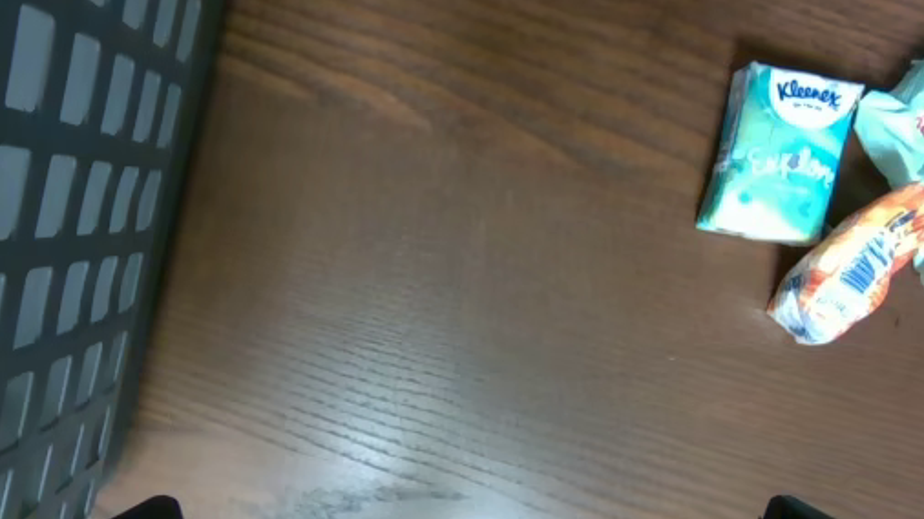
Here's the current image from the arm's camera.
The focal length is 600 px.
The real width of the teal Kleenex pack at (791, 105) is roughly 51mm.
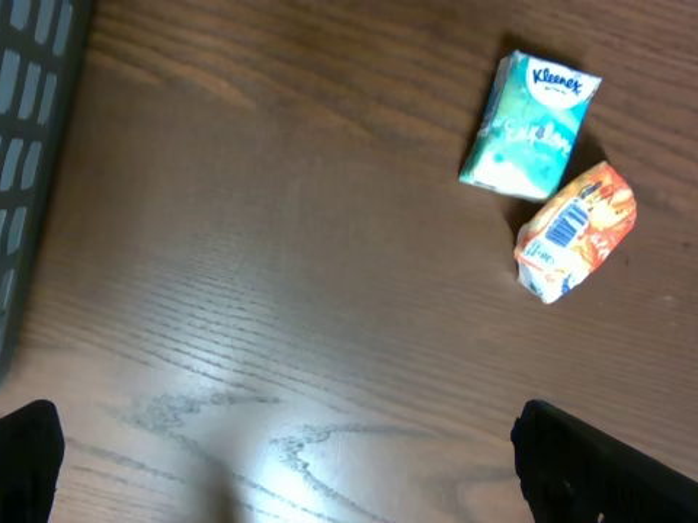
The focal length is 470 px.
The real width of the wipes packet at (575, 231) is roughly 45mm.
